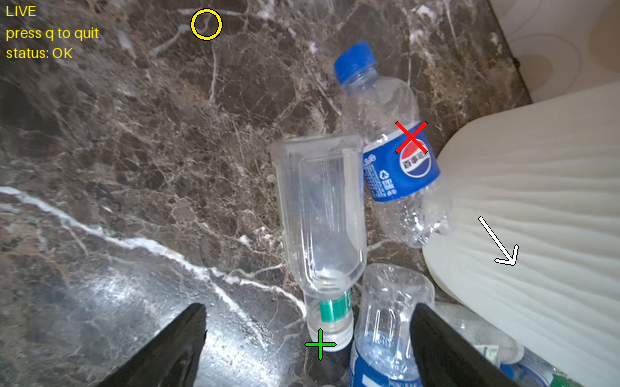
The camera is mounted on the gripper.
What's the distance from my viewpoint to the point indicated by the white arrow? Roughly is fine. 6 inches
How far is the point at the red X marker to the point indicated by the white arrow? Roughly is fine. 4 inches
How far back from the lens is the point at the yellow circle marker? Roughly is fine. 6 inches
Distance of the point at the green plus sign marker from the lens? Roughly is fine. 7 inches
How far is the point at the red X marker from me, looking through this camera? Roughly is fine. 6 inches
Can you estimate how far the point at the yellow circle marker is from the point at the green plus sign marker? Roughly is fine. 10 inches
